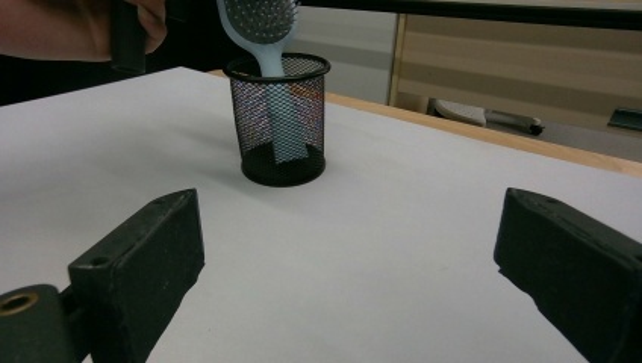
Along the camera's viewing axis, the spot at [613, 111] is 1.112 metres out.
The distance from the camera to the spot at [604, 111] exceeds that to the spot at [365, 115] by 0.680 metres.
The distance between the lens and the spot at [626, 121] is 1.106 metres.
Weighing the spot at [277, 62] against the spot at [583, 103] for camera distance, the nearer is the spot at [277, 62].
In camera coordinates, the spot at [492, 223] has a depth of 0.257 metres.
